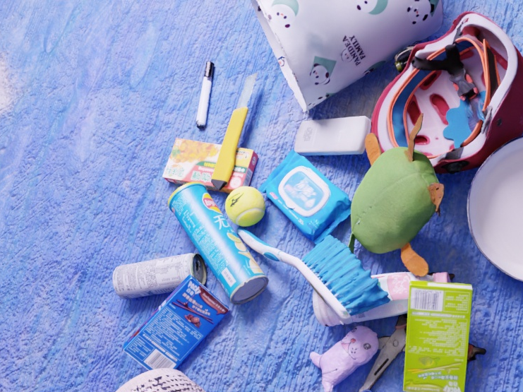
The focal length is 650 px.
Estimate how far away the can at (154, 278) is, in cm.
107.1
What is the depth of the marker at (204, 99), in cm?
116.8
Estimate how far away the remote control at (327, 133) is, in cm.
103.6
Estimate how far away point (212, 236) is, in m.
1.015
